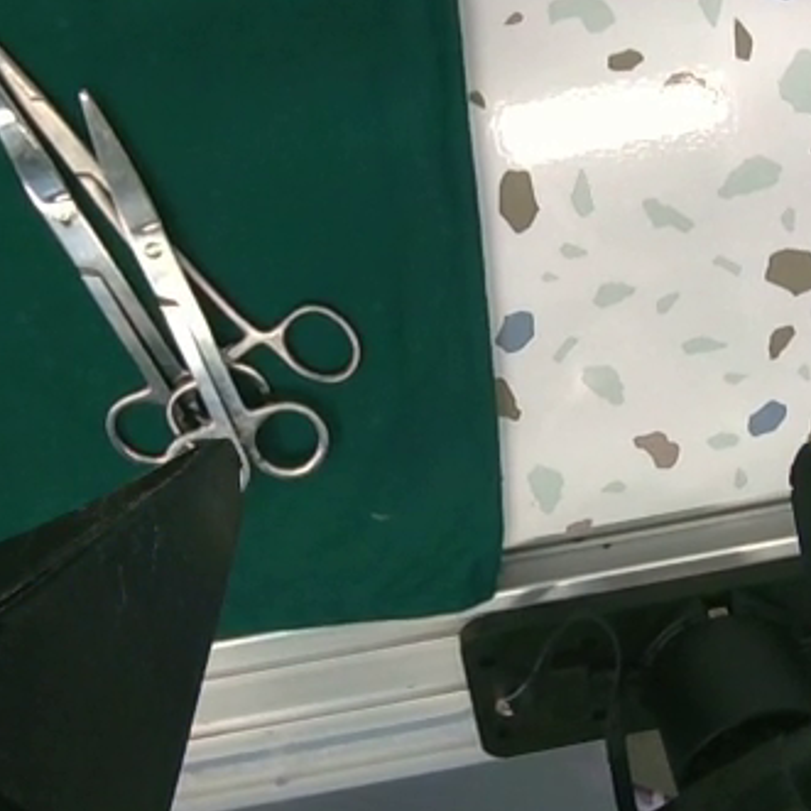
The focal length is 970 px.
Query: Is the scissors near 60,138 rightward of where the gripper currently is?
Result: No.
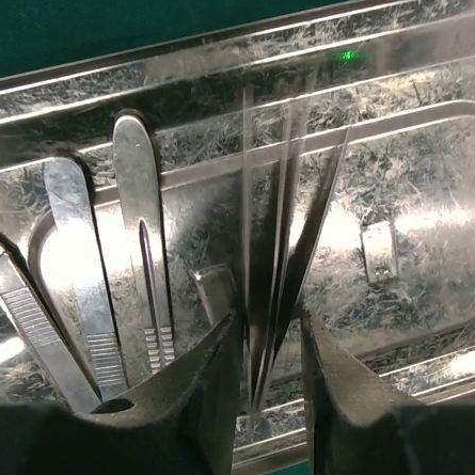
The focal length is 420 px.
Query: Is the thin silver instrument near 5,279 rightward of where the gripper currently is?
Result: No.
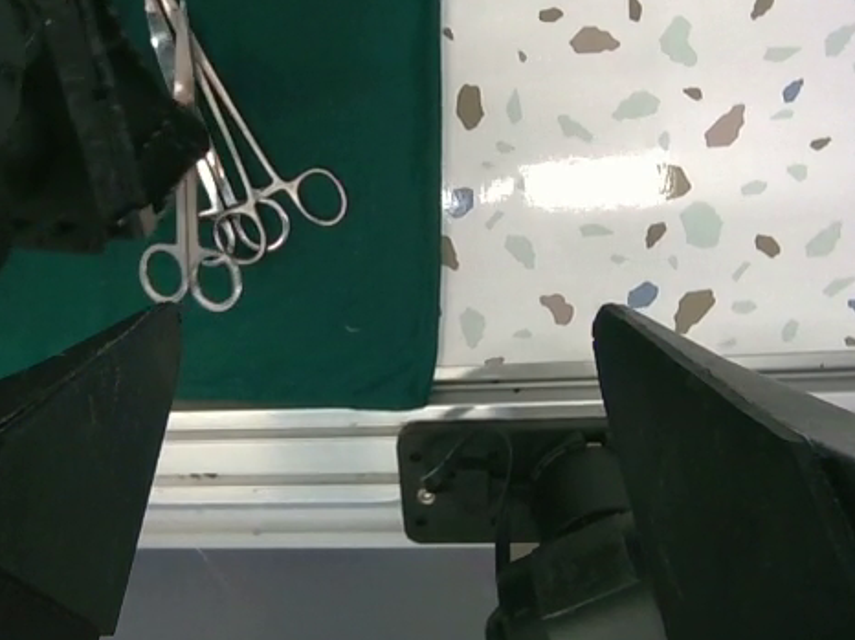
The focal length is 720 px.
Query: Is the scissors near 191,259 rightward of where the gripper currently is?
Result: No.
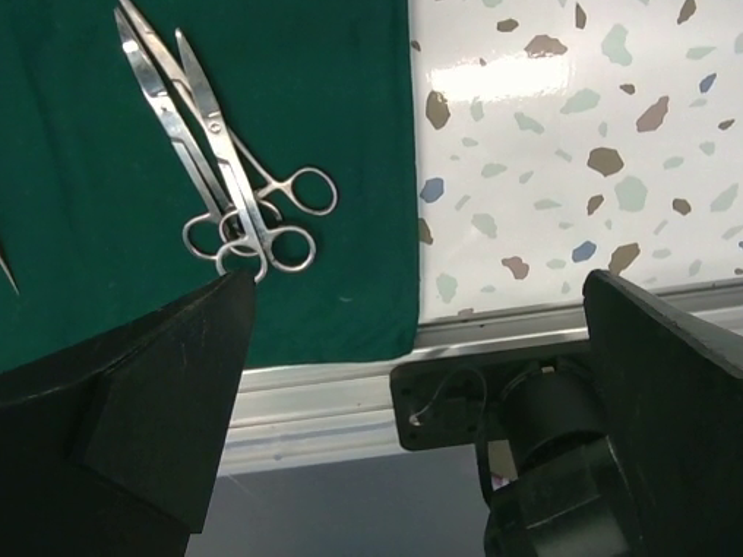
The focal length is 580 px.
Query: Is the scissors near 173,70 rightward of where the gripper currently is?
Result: No.
